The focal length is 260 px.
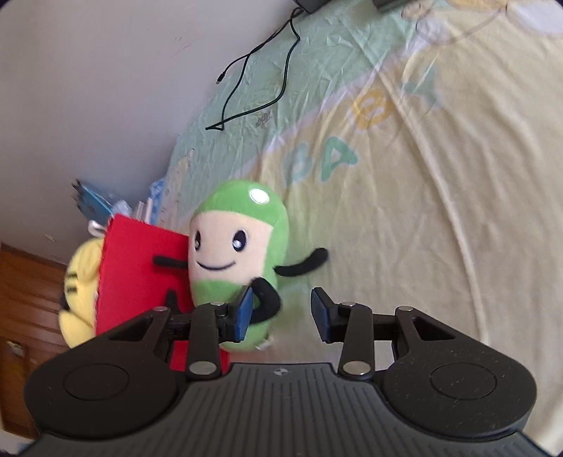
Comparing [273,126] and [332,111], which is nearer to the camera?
[332,111]

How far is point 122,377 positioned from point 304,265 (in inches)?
5.81

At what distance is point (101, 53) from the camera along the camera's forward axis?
1.260 ft

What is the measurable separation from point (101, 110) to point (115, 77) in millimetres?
127

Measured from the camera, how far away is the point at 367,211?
169 millimetres

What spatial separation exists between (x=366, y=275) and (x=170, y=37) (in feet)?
1.817

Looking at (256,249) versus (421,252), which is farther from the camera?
(256,249)

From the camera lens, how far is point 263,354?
0.659ft

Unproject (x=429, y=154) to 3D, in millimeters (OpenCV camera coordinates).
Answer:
(93, -46, 142)

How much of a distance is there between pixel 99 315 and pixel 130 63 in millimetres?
549

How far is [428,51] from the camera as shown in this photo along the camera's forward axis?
0.153m

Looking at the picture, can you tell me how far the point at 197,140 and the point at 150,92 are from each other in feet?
0.672

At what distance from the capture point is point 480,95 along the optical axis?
0.117 meters

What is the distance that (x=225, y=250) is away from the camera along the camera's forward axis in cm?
17.3

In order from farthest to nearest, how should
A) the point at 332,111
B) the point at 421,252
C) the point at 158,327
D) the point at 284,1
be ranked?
the point at 284,1
the point at 332,111
the point at 421,252
the point at 158,327

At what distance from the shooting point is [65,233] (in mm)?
1286

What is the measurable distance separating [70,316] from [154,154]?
0.681 meters

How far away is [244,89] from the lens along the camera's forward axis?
1.316 ft

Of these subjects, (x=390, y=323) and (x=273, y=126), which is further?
(x=273, y=126)

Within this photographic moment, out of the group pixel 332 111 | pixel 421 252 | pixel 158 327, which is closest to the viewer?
pixel 158 327

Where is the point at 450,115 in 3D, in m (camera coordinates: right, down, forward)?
(0.109, -0.073, 0.134)

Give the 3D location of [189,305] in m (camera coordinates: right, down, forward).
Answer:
(-0.086, 0.072, 0.226)

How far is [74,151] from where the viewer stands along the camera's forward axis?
2.158 feet
